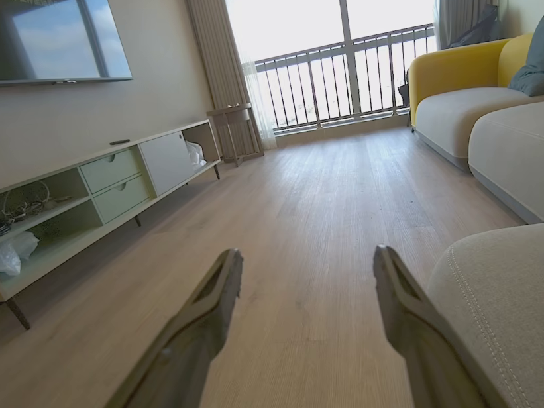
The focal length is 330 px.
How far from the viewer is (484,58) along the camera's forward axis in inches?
82.78

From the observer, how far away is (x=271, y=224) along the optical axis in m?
1.57

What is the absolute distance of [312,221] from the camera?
4.930 ft

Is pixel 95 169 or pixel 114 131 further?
pixel 114 131

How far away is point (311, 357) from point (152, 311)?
0.60m

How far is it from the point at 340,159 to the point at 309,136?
1.16 metres

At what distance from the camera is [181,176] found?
83.64 inches

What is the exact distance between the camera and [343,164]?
7.559 ft

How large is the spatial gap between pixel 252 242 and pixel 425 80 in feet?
6.20

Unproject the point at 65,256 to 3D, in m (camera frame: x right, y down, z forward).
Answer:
(-0.804, 0.207, 1.352)

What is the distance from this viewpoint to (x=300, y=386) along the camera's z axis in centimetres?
70.6

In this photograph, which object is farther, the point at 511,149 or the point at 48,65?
the point at 48,65

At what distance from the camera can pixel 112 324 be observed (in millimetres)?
1114

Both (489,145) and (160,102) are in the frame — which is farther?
(160,102)

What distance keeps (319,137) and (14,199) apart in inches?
106.36

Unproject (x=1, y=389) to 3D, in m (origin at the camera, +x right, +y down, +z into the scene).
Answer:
(-0.745, 0.512, 0.943)

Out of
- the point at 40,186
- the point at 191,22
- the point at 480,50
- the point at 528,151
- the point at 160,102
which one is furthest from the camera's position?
the point at 191,22

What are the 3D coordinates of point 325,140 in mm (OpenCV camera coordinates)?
(549, -644, 3279)

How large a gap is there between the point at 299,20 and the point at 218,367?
335.2cm

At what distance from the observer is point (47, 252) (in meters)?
1.37

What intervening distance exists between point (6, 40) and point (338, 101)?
107.59 inches

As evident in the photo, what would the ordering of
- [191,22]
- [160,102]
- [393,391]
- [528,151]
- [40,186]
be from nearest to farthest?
[393,391]
[528,151]
[40,186]
[160,102]
[191,22]

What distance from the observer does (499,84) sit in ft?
6.75
